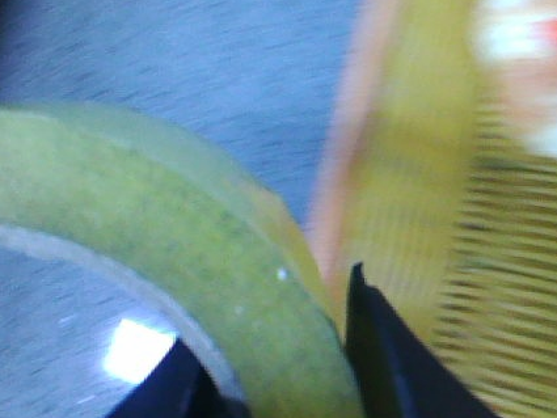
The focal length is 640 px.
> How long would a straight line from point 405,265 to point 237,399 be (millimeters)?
169 millimeters
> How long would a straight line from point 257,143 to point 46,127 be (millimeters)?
226 millimeters
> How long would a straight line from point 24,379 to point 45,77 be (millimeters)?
152 millimeters
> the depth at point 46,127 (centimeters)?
8.2 centimeters
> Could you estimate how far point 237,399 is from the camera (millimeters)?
87 millimeters
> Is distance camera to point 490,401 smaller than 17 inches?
yep
